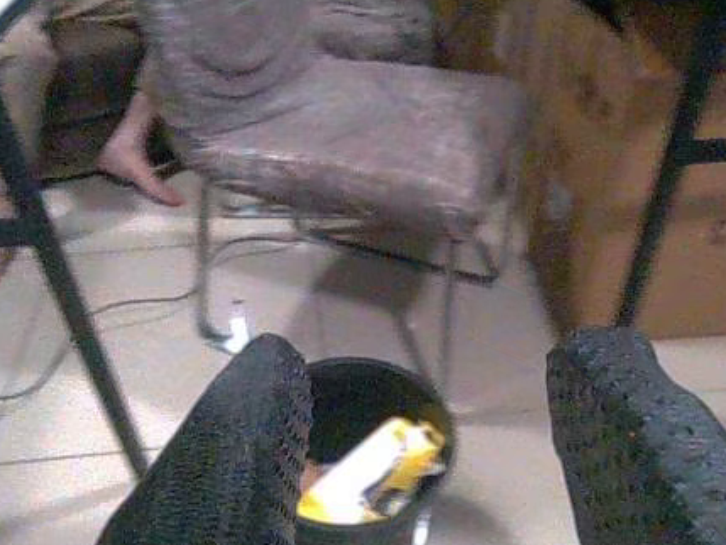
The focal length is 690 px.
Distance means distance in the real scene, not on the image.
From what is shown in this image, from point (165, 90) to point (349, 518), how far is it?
620 millimetres

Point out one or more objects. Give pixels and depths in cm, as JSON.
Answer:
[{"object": "bin", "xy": [369, 483], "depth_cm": 84.8}]

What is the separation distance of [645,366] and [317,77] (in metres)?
1.139

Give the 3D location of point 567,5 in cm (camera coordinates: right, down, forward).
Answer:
(34.6, -44.9, 118.4)

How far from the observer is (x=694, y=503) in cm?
6.1

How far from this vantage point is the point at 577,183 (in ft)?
3.830

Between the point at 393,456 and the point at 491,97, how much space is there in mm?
572

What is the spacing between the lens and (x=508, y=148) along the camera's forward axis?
1024mm

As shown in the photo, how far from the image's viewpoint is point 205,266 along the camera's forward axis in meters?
1.147

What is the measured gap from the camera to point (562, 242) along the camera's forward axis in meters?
1.236

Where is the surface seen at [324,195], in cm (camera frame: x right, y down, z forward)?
(-5.2, -10.2, 93.5)

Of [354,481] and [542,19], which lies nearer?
[354,481]

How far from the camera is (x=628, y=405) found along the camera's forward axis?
0.074 metres

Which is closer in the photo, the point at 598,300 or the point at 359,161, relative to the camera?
the point at 359,161

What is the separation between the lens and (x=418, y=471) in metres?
0.816

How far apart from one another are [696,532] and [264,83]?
1.102m

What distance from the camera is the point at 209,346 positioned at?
1.264 metres

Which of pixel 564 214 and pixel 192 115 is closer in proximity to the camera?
pixel 192 115
